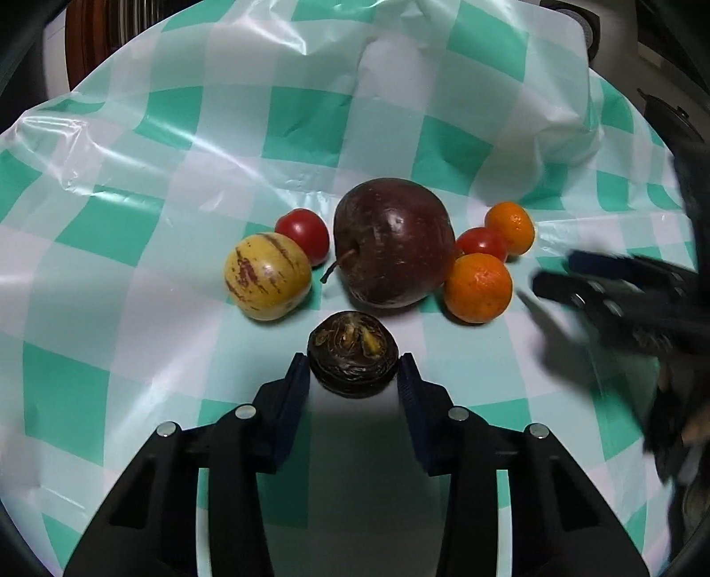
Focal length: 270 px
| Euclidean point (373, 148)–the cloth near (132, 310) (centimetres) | 18.3 |
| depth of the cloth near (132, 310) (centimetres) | 10.3 |
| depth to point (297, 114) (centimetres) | 15.5 |
